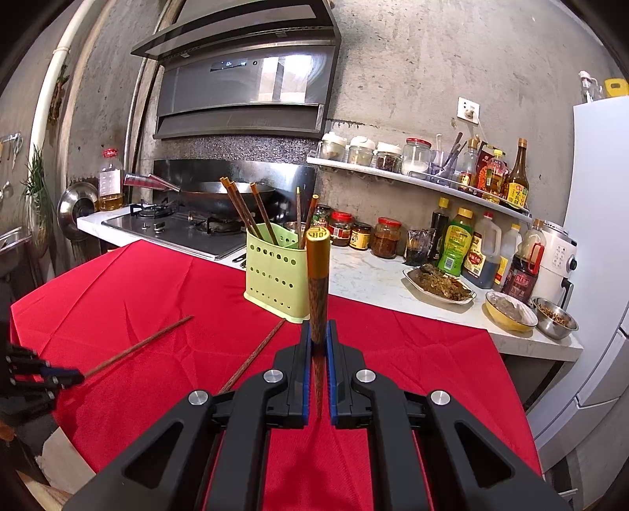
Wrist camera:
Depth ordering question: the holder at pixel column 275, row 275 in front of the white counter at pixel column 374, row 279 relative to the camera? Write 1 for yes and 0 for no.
1
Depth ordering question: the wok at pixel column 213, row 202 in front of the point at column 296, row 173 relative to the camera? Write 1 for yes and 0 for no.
1
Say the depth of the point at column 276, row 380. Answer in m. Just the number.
0.070
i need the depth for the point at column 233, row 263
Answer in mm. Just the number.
599
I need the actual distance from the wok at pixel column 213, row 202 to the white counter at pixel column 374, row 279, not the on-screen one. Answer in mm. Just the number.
505
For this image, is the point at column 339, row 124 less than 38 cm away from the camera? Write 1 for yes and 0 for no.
0
